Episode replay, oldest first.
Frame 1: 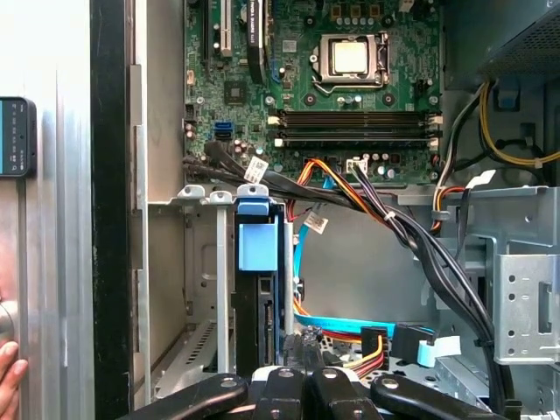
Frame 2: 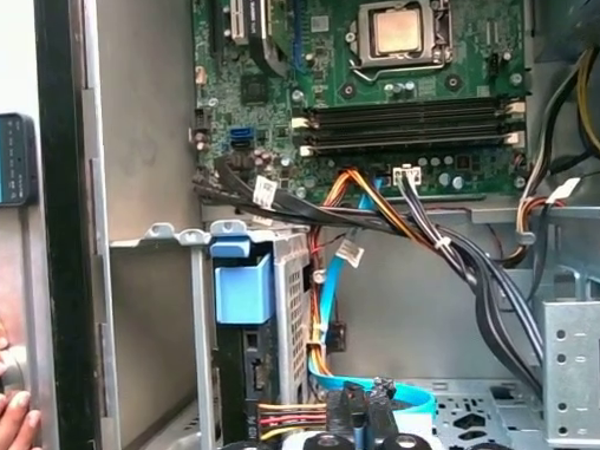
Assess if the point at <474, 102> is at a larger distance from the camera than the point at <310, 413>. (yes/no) Yes.
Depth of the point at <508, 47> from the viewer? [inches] 12.5 inches.
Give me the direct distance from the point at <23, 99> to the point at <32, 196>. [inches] 3.4 inches.
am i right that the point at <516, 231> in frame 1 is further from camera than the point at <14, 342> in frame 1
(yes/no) No.
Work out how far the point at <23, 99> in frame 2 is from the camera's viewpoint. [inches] 16.5 inches.
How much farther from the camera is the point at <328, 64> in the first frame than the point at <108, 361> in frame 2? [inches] 4.1 inches.
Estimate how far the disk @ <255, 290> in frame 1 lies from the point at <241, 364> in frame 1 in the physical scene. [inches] 1.7 inches.
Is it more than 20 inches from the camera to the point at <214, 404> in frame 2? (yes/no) No.
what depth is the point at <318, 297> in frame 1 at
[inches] 13.9 inches.
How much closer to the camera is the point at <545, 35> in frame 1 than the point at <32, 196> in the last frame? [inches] 7.1 inches.
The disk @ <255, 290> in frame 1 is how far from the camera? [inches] 7.8 inches.
